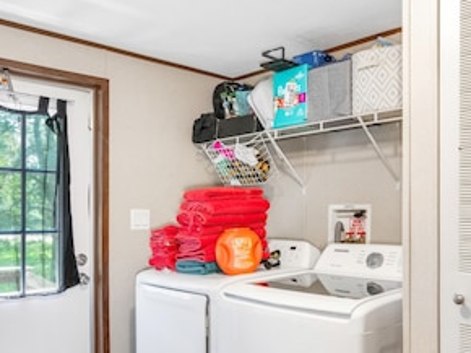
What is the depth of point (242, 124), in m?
2.64
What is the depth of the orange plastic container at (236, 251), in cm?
236.1
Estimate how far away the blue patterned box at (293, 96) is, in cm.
227.5
